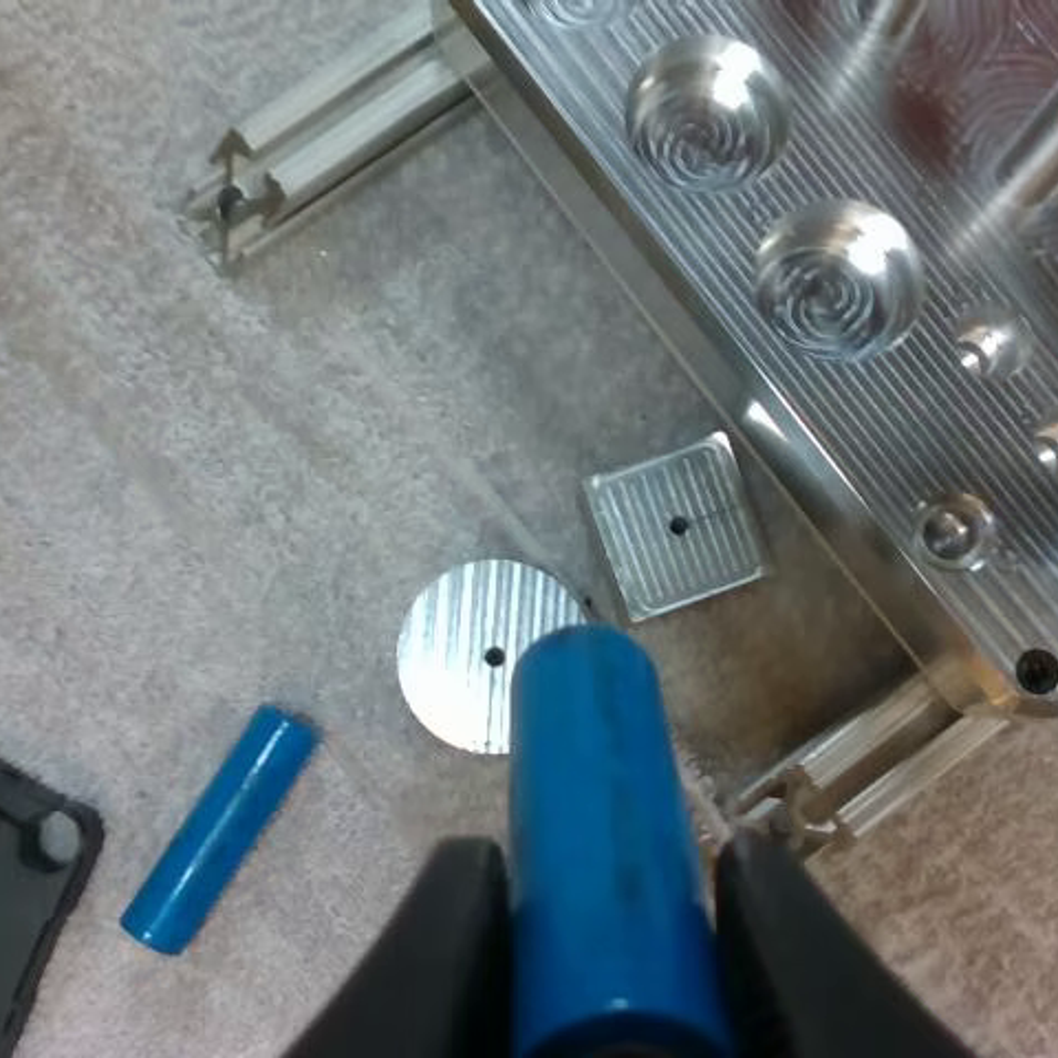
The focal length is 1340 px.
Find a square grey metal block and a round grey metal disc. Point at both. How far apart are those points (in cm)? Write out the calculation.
Square grey metal block: pixel (679, 530), depth ≈ 34.3 cm
Round grey metal disc: pixel (457, 653), depth ≈ 33.7 cm
Difference across the image ≈ 6.5 cm
Depth difference = 34.3 - 33.7 = 0.6 cm
Total distance = √(difference across the image² + depth difference²) = √(6.5² + 0.6²) = 6.5 cm
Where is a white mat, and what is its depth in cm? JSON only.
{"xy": [38, 333], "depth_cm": 37.3}
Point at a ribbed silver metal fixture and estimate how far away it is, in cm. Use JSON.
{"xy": [876, 199], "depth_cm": 32.8}
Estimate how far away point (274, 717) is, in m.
0.348
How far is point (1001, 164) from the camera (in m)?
0.328
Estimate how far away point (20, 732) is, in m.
0.357
